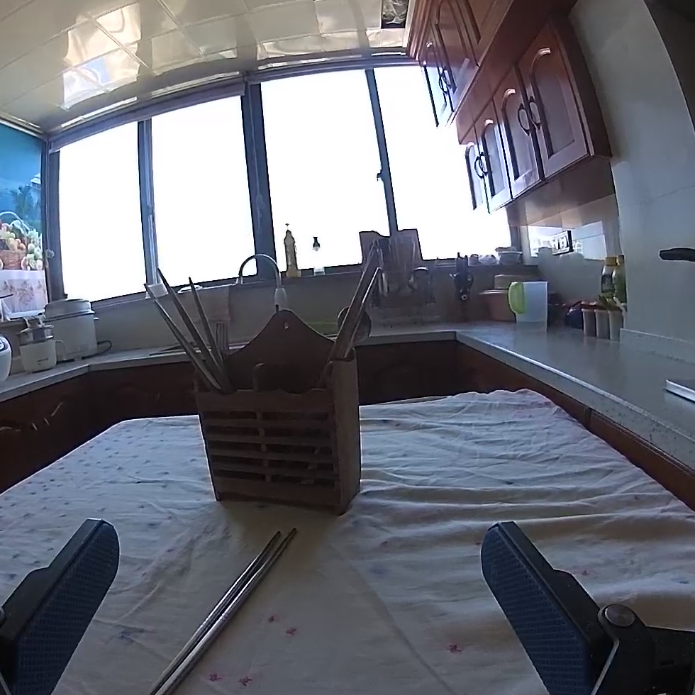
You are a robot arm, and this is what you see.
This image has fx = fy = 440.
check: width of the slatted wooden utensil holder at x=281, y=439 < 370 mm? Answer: yep
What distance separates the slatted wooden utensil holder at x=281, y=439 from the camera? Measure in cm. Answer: 40
